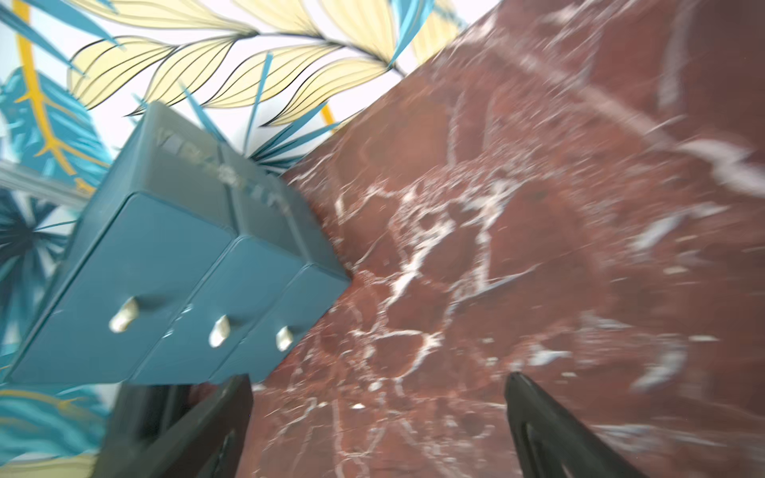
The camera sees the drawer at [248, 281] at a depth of 0.256 meters.
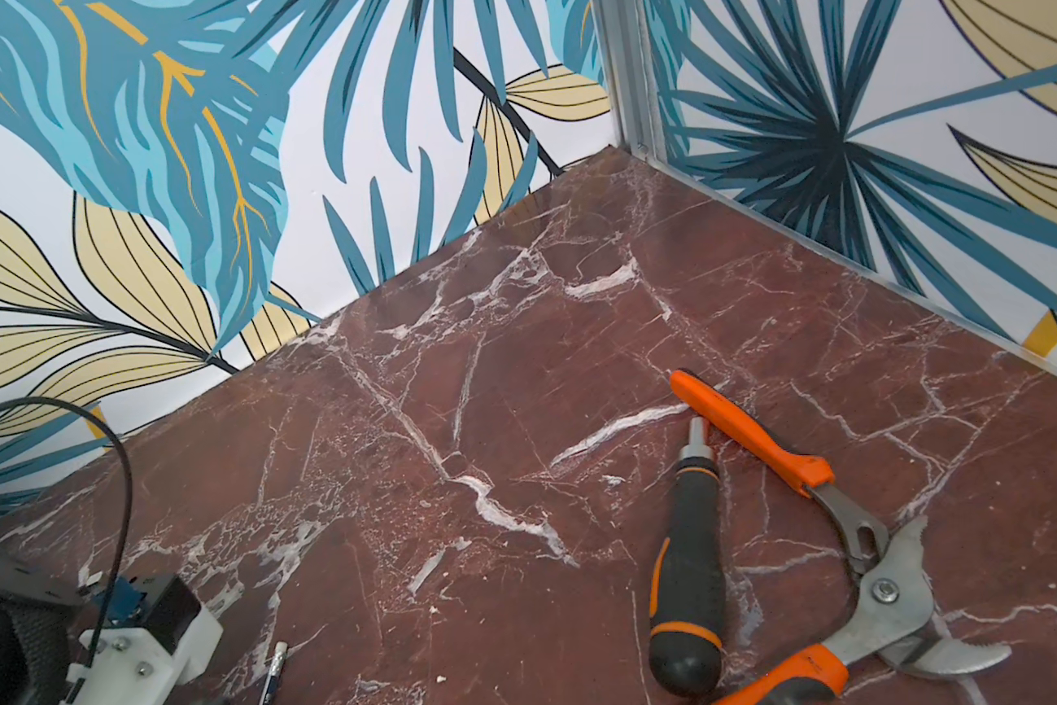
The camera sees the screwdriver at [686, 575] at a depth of 0.268 meters.
